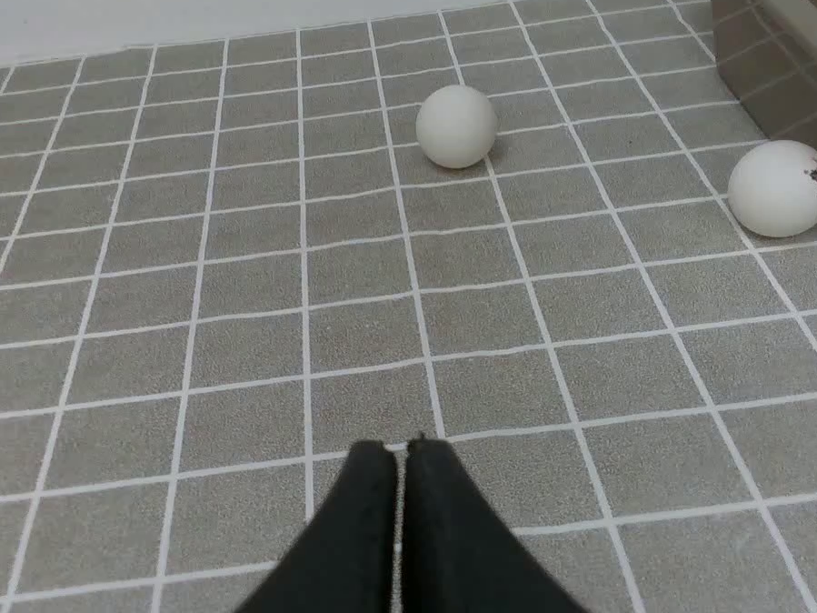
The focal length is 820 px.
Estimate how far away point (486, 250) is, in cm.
35.7
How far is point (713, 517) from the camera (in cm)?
25.6
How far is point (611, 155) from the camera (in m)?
0.403
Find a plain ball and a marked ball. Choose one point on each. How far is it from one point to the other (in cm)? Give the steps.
Plain ball: pixel (456, 126), depth ~ 39.1 cm
Marked ball: pixel (782, 186), depth ~ 33.0 cm
Offset across the image ~ 13.0 cm
Depth offset = 39.1 - 33.0 = 6.1 cm
Total distance = sqrt(offset across the image**2 + depth offset**2) = sqrt(13.0**2 + 6.1**2) = 14.4 cm
